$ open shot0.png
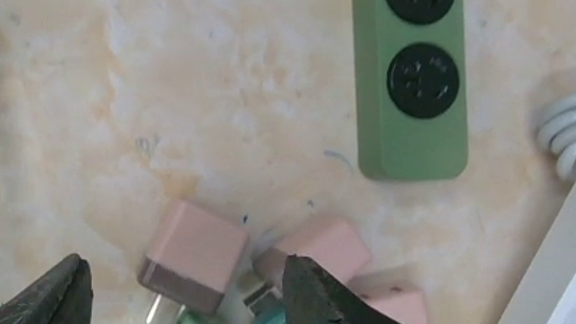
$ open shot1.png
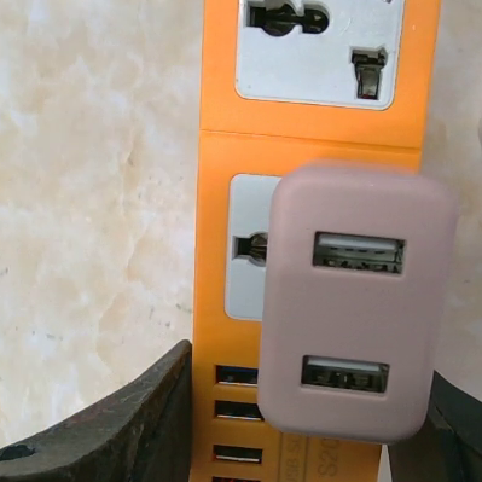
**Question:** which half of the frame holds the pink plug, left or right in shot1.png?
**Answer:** right

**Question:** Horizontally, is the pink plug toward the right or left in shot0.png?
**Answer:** left

